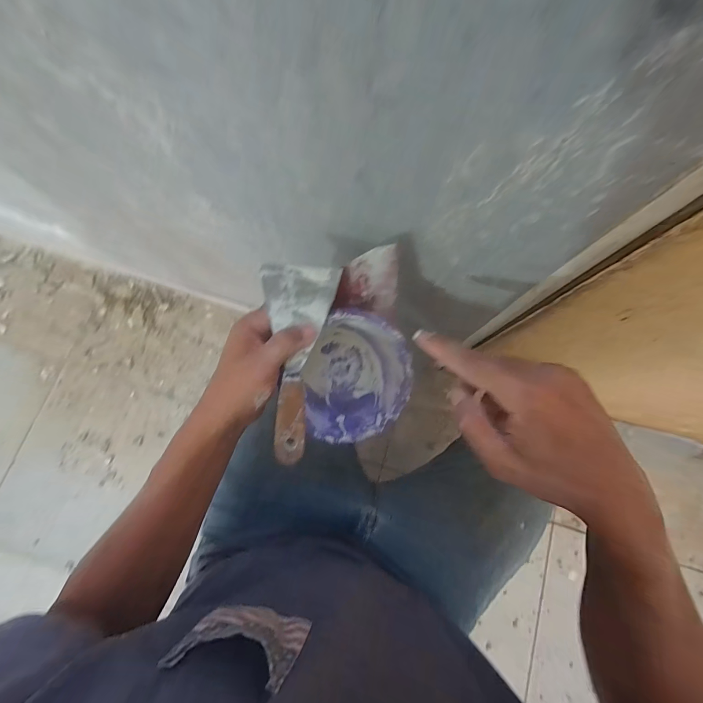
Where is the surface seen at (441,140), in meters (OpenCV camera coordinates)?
(0.059, -0.139, 0.218)

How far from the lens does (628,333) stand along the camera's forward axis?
388mm

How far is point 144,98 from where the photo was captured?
26.0cm

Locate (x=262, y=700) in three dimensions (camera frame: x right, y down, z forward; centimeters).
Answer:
(-5.0, 19.8, 18.7)

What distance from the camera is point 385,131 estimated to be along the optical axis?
223 mm

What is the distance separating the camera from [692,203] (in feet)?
0.739

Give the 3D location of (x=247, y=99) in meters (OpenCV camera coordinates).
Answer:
(-0.073, -0.177, 0.232)

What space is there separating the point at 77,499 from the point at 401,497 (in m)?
0.721

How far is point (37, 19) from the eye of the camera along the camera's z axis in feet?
0.742

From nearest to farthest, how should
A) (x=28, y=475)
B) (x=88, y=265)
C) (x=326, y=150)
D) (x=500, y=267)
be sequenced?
1. (x=326, y=150)
2. (x=500, y=267)
3. (x=28, y=475)
4. (x=88, y=265)

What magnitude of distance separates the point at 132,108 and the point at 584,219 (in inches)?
14.41

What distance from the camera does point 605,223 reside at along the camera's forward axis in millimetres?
235

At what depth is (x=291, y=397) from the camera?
0.290 m

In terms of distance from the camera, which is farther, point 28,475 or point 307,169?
point 28,475

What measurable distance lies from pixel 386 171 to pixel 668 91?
0.525ft

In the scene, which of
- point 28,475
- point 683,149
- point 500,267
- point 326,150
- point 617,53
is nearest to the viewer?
point 617,53

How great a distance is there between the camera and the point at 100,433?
76.9cm

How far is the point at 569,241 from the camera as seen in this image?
262 mm

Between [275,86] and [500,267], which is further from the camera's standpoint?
[500,267]

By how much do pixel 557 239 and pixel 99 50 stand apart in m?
0.366

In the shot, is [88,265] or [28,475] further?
[88,265]

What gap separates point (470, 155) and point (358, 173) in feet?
0.293

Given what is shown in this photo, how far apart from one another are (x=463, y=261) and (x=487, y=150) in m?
0.132
